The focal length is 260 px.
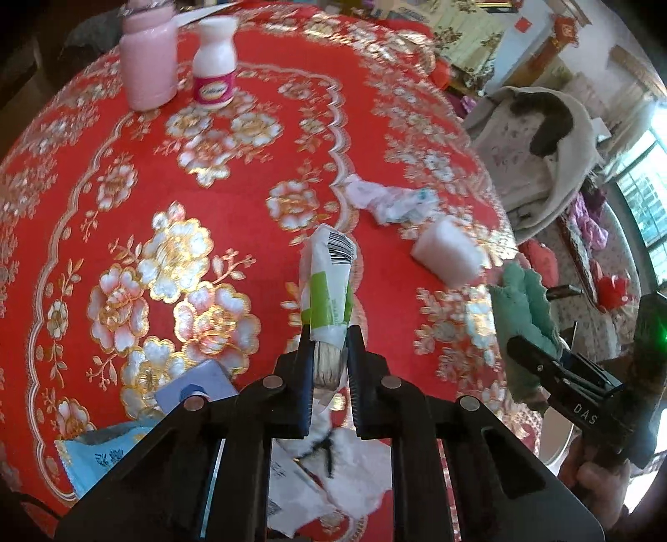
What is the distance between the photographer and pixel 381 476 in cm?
12.4

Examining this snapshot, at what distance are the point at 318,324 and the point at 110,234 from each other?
7.05 inches

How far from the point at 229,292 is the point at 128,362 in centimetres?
8.8

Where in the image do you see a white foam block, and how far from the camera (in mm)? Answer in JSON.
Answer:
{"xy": [450, 252], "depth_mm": 190}

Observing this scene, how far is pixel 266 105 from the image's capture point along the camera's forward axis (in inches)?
9.75

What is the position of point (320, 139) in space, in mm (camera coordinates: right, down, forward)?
(-10, -140, 246)

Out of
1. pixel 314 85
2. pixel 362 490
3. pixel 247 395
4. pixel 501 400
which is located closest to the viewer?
pixel 247 395

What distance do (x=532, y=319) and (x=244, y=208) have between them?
255 mm

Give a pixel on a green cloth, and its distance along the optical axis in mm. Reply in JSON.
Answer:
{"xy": [525, 308], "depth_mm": 168}

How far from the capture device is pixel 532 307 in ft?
0.550

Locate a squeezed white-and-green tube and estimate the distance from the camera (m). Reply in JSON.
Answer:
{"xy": [329, 284], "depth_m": 0.108}

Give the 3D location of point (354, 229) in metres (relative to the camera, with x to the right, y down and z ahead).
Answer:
(0.020, -0.036, 0.211)

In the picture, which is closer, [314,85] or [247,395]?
[247,395]

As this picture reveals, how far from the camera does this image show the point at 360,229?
214 mm

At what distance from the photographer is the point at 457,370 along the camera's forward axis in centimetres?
19.0

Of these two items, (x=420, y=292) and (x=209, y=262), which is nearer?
(x=209, y=262)

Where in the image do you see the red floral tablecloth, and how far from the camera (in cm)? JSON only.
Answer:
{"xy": [125, 199], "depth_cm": 15.8}

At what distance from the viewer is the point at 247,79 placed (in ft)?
0.871

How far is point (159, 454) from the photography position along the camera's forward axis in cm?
4.1

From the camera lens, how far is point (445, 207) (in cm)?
26.6

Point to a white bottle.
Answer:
(214, 62)

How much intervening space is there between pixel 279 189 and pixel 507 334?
0.739 feet

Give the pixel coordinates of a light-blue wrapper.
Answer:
(100, 454)
